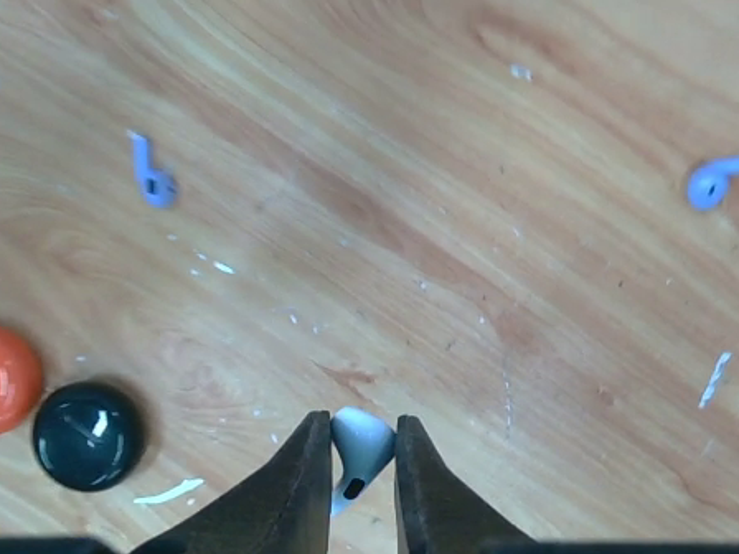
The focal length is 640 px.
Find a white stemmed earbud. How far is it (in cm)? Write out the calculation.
Position in the image: (157, 183)
Edge pixels: (140, 134), (164, 206)
Apparent size = √((164 − 140)² + (206 − 134)²) = 76 px
Physical size ≈ 3.4 cm
Depth = focal length × physical size / apparent size = 640 × 3.4 / 76 = 28.6 cm
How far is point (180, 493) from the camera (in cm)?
29.5
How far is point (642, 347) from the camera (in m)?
0.279
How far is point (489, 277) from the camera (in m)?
0.279
